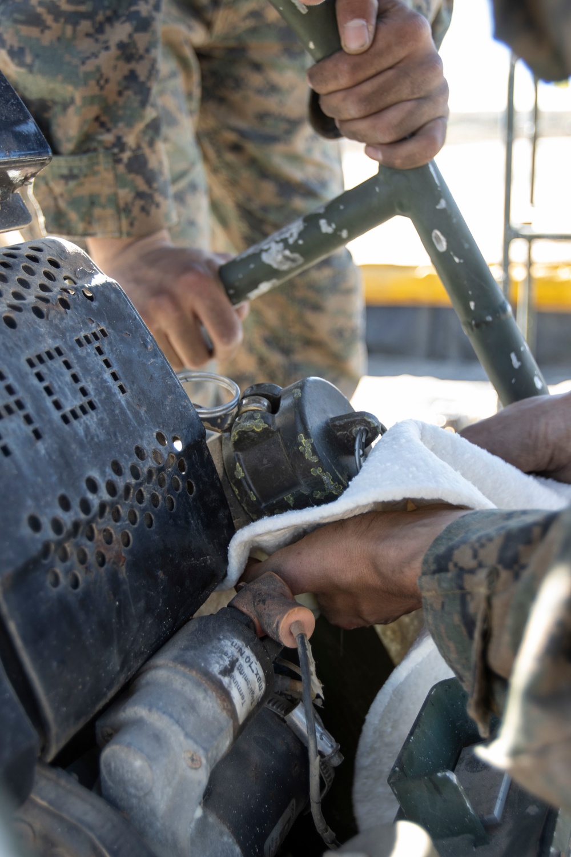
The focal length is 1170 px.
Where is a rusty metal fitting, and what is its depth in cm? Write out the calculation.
Location: (274, 609)
Endpoints: (243, 586), (308, 637)
Size in pixels = sqrt((308 - 243)^2 + (637 - 586)^2) = 83 px
True size ≈ 6.0 cm
Distance from the camera = focal length * true size / size in pixels = 1170 * 6.0 / 83 = 84.6 cm
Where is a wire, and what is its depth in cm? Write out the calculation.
Location: (312, 745)
Endpoints: (300, 633), (326, 844)
Size in pixels = sqrt((326 - 300)^2 + (844 - 633)^2) = 213 px
True size ≈ 15.1 cm
Distance from the camera = focal length * true size / size in pixels = 1170 * 15.1 / 213 = 82.9 cm
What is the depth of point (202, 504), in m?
0.895
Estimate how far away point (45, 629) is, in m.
0.731
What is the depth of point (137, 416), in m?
0.854
